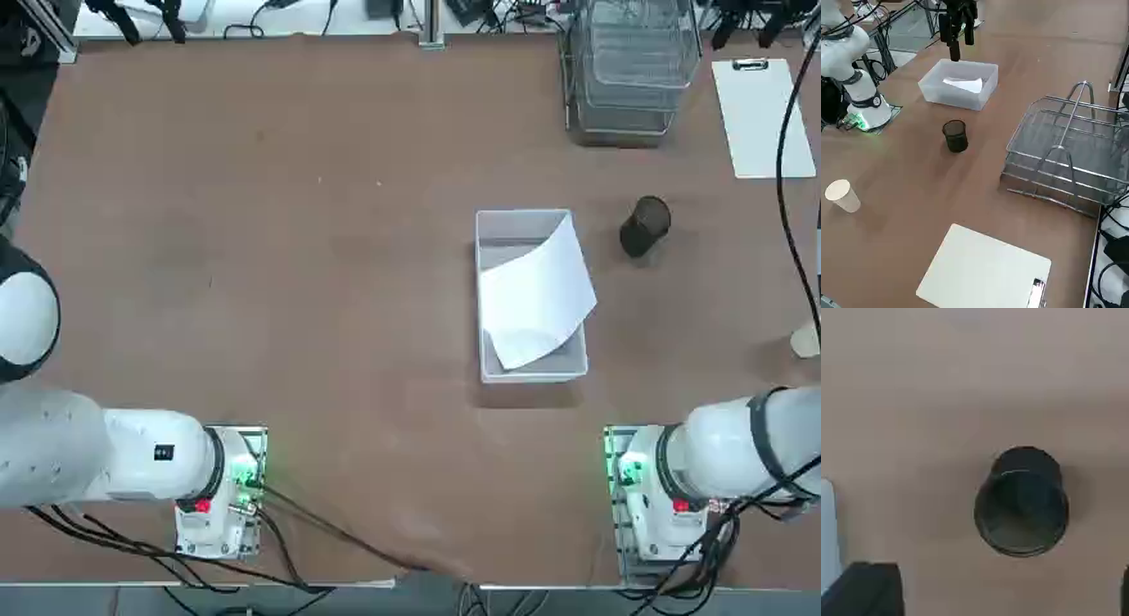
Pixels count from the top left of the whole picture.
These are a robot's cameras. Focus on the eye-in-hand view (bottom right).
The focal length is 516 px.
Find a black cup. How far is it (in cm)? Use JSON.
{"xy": [1020, 502], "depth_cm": 57.2}
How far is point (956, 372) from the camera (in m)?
0.557
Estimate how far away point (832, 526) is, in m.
0.576
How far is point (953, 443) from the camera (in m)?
0.573
